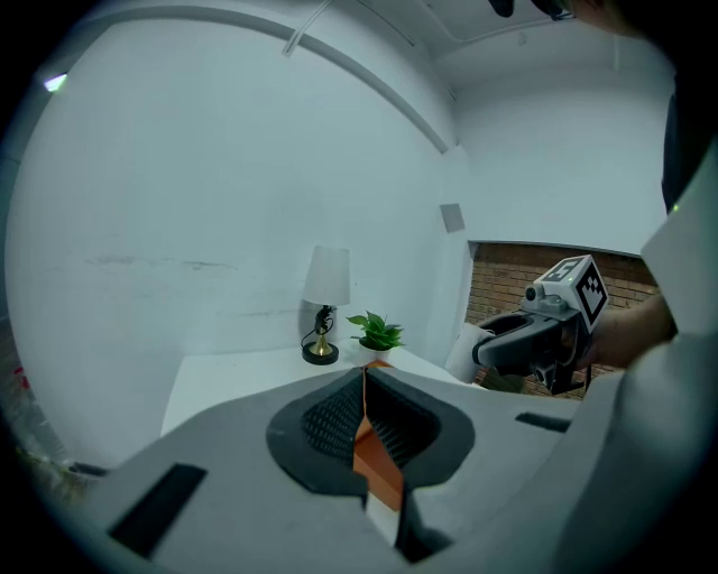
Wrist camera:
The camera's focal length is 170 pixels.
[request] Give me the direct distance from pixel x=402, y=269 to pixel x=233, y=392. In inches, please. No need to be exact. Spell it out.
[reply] thirty-six inches
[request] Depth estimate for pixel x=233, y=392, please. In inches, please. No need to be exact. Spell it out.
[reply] twelve inches
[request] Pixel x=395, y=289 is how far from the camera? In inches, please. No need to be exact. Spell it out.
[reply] thirty-seven inches
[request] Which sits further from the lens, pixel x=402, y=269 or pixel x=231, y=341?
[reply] pixel x=402, y=269
